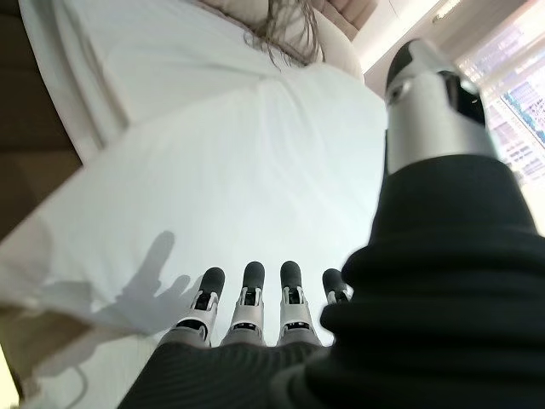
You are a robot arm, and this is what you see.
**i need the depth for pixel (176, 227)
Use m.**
~0.290 m

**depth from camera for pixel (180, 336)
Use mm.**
~98 mm

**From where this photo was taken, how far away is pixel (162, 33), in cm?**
~54.4 cm

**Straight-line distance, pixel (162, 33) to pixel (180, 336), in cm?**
~64.5 cm

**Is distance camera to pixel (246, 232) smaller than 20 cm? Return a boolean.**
false

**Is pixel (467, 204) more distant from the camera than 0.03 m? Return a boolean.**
true

